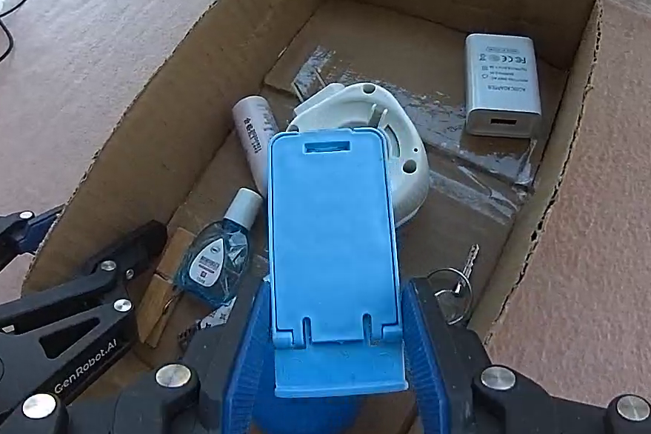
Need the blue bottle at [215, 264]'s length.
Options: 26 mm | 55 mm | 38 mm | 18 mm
55 mm
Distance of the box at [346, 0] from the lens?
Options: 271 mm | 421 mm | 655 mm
271 mm
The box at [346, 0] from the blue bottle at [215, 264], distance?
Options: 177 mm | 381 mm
177 mm
